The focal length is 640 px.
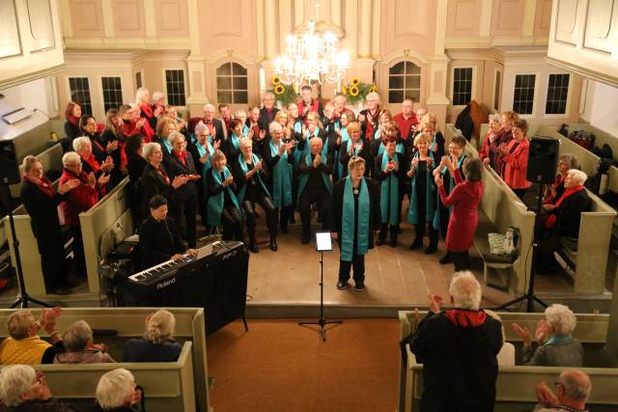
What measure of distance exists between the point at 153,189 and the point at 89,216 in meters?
0.82

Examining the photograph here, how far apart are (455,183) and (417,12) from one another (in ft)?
19.1

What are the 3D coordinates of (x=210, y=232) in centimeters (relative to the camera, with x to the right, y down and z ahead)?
(-127, 33, 825)

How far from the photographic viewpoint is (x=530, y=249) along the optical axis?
6.57 metres

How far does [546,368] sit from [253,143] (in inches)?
216

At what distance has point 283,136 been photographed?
8406mm

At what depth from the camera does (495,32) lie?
39.7 feet

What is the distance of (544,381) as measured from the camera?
13.4 ft

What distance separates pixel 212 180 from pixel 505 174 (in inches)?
139

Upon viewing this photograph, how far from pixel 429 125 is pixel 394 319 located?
2.57m

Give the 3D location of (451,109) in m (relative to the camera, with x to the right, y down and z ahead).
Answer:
(2.80, -1.90, 12.62)

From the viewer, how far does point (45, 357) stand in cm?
433

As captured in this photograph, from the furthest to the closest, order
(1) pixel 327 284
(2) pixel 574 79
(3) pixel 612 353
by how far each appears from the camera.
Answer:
1. (2) pixel 574 79
2. (1) pixel 327 284
3. (3) pixel 612 353

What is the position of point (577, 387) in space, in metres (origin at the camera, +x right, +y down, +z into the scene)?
(1.45, 0.98, 3.46)

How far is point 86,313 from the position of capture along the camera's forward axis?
16.5 feet

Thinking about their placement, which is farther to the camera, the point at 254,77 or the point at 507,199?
the point at 254,77

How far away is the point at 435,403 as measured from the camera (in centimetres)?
393

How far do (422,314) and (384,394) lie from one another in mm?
973

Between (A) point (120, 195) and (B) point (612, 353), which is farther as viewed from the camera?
(A) point (120, 195)

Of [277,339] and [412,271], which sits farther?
[412,271]

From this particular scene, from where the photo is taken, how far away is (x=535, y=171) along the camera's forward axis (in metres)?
5.95

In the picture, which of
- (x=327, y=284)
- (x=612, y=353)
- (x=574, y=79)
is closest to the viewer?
(x=612, y=353)

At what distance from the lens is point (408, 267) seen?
7488mm
